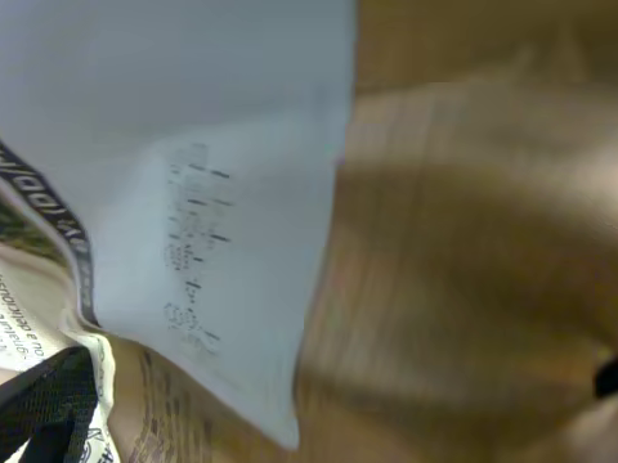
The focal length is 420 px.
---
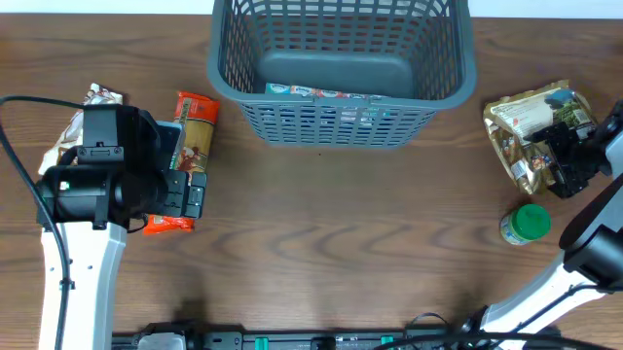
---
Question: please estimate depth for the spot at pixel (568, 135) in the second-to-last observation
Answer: 0.077 m

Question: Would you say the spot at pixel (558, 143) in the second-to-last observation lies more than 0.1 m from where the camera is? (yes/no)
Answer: no

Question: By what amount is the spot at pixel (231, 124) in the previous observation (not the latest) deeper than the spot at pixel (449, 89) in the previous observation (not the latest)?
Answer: 0.021 m

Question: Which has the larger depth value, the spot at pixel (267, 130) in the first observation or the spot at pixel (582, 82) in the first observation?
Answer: the spot at pixel (267, 130) in the first observation

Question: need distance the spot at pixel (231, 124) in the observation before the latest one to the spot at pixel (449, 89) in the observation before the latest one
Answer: 0.052 m

